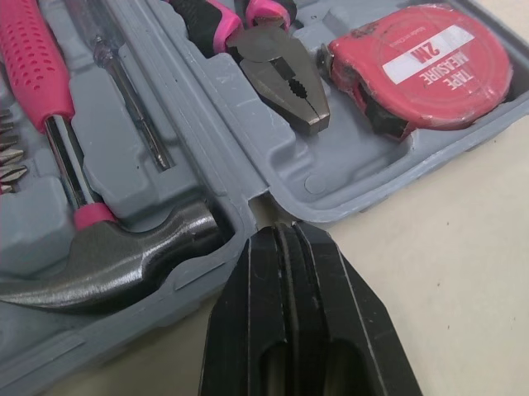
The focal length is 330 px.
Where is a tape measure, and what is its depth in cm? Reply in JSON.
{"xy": [425, 66], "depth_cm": 12.0}
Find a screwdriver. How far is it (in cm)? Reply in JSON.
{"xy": [37, 72], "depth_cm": 12.9}
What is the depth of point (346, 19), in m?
0.143
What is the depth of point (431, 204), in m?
0.130
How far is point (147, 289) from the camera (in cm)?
9.6
